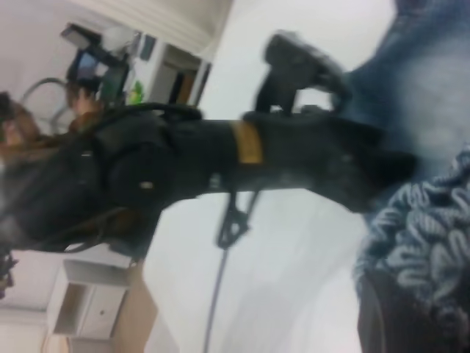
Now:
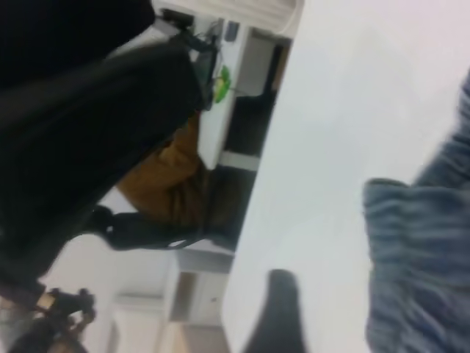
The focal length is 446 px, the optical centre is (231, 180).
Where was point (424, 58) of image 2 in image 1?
hidden
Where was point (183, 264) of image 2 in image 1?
[72, 275]
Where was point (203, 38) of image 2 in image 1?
[115, 54]
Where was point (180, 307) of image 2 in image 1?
[66, 320]
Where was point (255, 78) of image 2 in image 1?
[158, 97]
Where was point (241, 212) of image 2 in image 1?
[141, 218]
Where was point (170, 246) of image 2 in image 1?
[67, 250]
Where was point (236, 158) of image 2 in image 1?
hidden
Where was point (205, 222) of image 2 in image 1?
[105, 226]
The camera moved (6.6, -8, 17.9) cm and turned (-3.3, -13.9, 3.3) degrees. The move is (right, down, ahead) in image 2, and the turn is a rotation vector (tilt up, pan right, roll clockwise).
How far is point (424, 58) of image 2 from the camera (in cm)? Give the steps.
In image 1: hidden, so can't triangulate
Estimated depth ≈ 37.8 cm
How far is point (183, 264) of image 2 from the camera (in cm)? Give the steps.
In image 1: (72, 275)
Lens distortion: small
With the camera's turn undone = (72, 275) rotated by (3.3, 13.9, -3.3) degrees = (192, 250)
Disparity in y = 250 − 264 = -14 px
Pixels from centre = 250 − 180 = 70 px
Depth = (focal length × move down − pixels from centre × move ahead) / disparity = (446 × (-8) − 70 × 17.9) / (-14) = (-3568 − 1253) / (-14) = -4821 / (-14) = 344.4 cm
